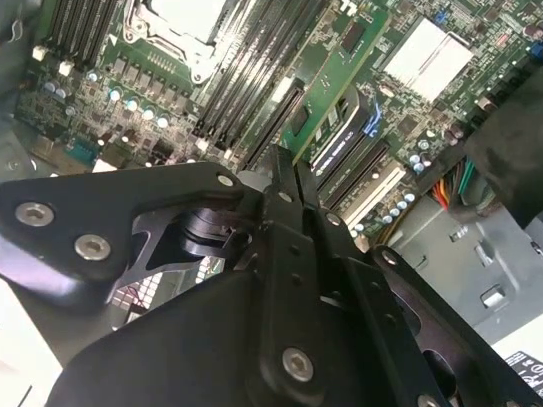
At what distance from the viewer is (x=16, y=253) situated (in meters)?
0.067

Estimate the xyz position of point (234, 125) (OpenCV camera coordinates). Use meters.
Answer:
(-0.029, -0.062, 0.313)

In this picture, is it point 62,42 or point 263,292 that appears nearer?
point 263,292

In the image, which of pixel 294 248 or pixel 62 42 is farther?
pixel 62 42

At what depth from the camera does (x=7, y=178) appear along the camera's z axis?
0.264 metres

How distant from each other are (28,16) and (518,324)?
366 mm

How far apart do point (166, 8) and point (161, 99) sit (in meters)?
0.069

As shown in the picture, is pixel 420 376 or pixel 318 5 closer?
pixel 420 376

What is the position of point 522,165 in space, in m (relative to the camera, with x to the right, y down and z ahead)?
(0.144, -0.022, 0.229)

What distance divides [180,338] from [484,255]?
241mm

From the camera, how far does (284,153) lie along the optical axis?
0.541 ft

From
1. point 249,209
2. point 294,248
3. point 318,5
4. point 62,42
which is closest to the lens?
point 294,248

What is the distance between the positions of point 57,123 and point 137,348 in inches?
12.42

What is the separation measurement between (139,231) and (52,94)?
0.275 m

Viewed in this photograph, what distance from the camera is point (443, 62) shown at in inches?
10.50

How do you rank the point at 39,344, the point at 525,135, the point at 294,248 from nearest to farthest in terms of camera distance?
the point at 39,344
the point at 294,248
the point at 525,135

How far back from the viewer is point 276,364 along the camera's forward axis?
0.064 m

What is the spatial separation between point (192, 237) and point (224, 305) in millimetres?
37

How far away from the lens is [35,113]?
31.8cm

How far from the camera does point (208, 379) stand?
6.5cm

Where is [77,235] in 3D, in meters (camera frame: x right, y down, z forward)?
(-0.037, 0.006, 0.074)

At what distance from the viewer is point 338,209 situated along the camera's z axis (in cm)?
35.0

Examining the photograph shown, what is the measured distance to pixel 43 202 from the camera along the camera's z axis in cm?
7.7
